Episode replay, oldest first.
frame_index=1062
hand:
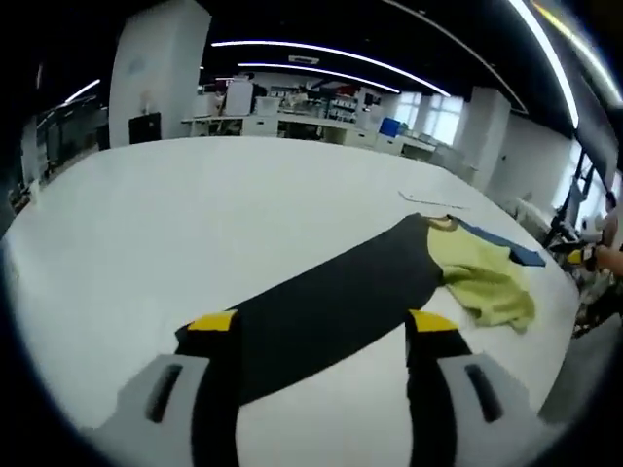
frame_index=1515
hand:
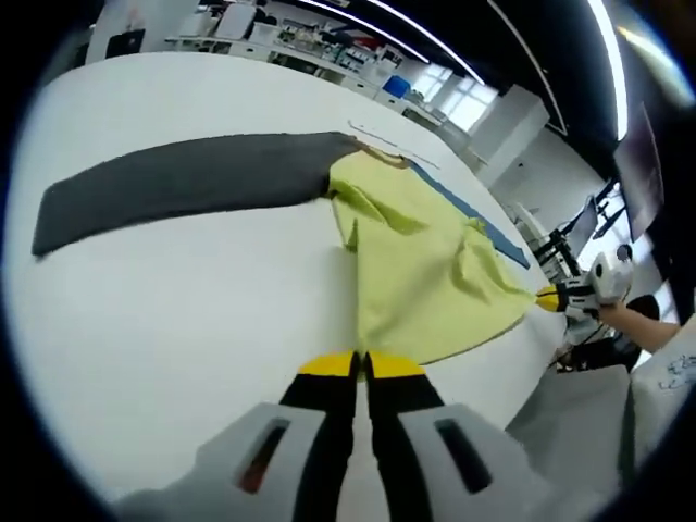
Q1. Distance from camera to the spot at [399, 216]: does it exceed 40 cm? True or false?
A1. False.

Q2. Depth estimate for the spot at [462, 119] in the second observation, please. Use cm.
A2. 462.4

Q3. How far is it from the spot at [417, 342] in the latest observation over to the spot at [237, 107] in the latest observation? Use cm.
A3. 41.5

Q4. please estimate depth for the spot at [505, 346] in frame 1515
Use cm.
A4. 24.2

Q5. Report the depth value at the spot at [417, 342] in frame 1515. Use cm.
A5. 16.2

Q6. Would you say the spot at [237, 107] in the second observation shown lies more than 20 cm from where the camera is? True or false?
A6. True.

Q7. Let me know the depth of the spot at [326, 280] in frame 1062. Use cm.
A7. 23.7

